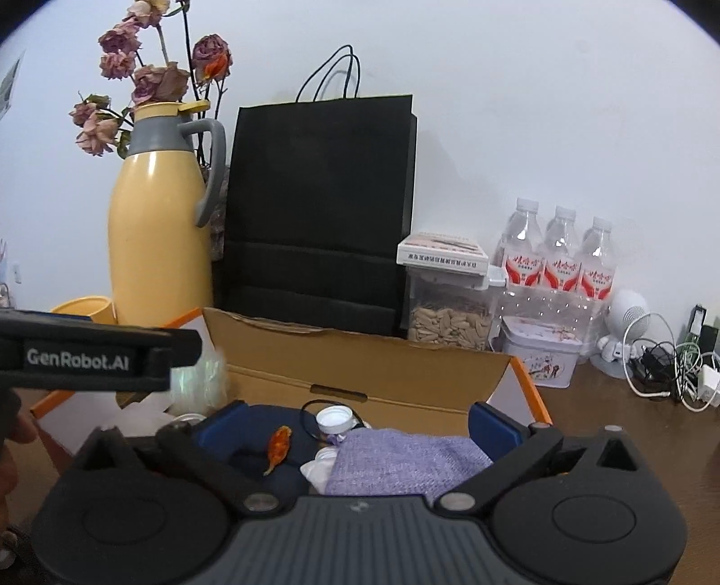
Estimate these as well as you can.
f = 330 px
- Is the spot at (306, 303) out past 40 in from the camera? Reply YES or NO.
- NO
- What's farther from the viewpoint: the brown cardboard box at (360, 360) or the small orange-red dried scrap at (279, 446)?
- the brown cardboard box
- Find the distance between the spot at (495, 236) and the camera.
- about 18.1 in
- Is the spot at (572, 241) at less than 8.6 in from the camera? Reply YES or NO.
- NO
- Camera distance of the spot at (361, 239)?
- about 15.5 in
- I wonder if the spot at (613, 294) is further away from the camera than the spot at (414, 406). Reply YES or NO.
- YES
- How far into the scene is the spot at (399, 178), counting from the camera?
- about 13.9 in
